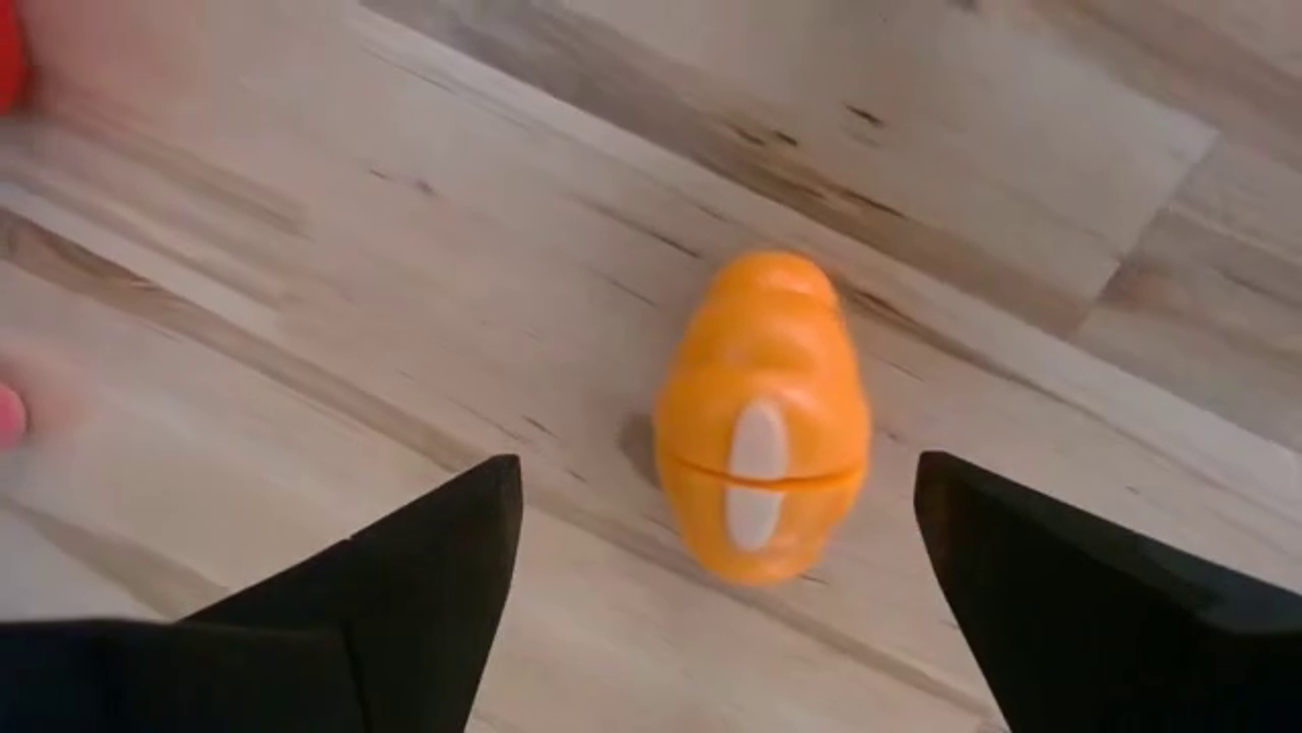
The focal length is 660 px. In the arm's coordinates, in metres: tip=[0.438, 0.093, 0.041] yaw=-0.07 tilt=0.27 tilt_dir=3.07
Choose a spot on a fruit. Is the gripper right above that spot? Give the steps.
Fruit: at (763, 416)
Spot straight below the gripper: (739, 448)
Gap right in the image ≈ 0.004 m
Gap up in the image ≈ 0.006 m
Image right, in the arm's axes = (cos(yaw), sin(yaw)) = (cos(-0.07), sin(-0.07)) = (0.998, -0.070)
Image up, in the arm's axes = (-sin(yaw), cos(yaw)) = (0.070, 0.998)
Move = gap right × image right + gap up × image up = 0.004 × (0.998, -0.070) + 0.006 × (0.070, 0.998) = (0.004, 0.006) m
Target = tip + move = (0.438, 0.093) + (0.004, 0.006) = (0.442, 0.099) m
Distance to move = √(0.004² + 0.006²) = 0.007 m
Lined up (within 0.02 m)? 0.007 < 0.02, so yes
